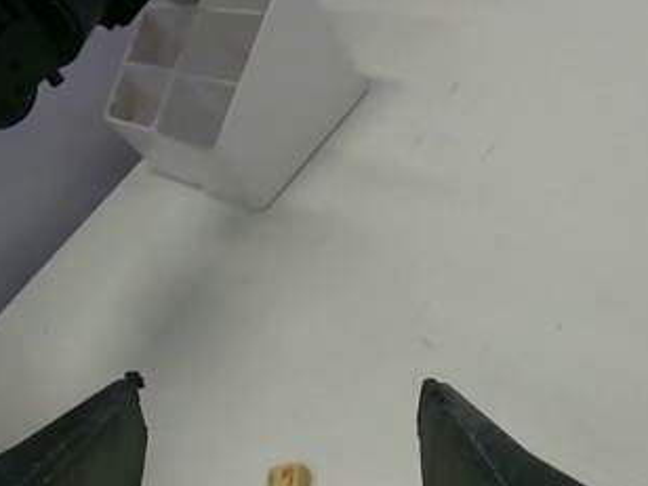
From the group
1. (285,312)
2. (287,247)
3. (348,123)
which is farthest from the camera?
(348,123)

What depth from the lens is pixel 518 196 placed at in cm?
52.0

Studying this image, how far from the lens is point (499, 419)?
422 millimetres

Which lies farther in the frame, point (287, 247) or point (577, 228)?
point (287, 247)

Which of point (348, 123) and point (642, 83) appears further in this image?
point (348, 123)

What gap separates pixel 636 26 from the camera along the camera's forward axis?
57.0cm

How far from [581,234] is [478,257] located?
0.062 meters

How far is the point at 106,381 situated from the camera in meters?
0.610

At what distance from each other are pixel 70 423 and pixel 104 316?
571mm

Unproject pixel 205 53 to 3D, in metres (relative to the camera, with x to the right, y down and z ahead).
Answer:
(-0.096, -0.152, 0.675)

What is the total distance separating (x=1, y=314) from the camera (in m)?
0.759

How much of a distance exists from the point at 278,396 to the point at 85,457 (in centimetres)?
40.7

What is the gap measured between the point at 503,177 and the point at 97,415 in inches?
17.63

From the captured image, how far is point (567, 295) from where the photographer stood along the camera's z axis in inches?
17.78

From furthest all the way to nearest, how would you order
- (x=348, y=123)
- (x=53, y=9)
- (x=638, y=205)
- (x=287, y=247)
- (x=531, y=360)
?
(x=348, y=123) > (x=287, y=247) > (x=53, y=9) > (x=638, y=205) > (x=531, y=360)

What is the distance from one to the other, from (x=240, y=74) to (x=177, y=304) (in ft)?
0.591

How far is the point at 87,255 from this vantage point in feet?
2.446

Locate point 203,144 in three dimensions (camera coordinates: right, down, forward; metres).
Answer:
(-0.093, -0.075, 0.640)

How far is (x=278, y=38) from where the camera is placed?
0.613 m

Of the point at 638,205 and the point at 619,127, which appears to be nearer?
the point at 638,205

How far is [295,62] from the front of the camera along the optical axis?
62.7cm

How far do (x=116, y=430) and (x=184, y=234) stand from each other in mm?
568

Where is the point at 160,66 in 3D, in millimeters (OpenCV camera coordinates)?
(-144, -155, 734)
